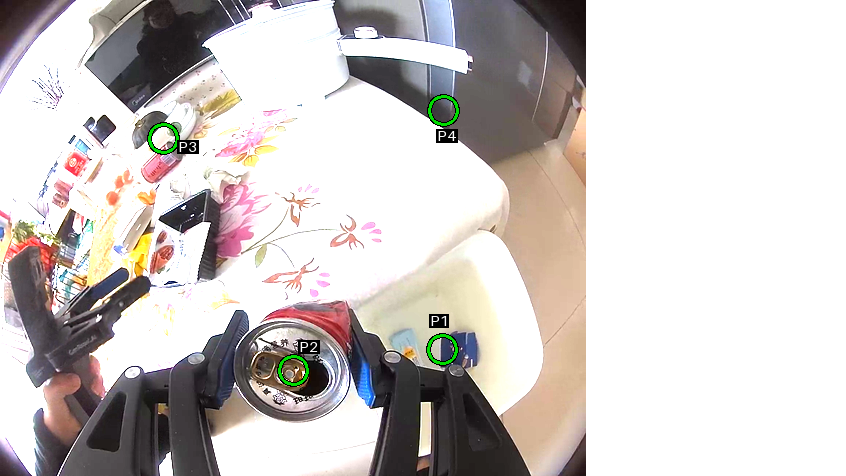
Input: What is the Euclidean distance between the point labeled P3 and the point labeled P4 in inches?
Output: 22.3 inches
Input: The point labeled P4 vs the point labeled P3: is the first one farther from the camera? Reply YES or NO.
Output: NO
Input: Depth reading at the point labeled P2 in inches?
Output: 3.1 inches
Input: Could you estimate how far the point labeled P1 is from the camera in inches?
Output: 14.5 inches
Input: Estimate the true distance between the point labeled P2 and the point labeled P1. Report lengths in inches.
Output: 17.7 inches
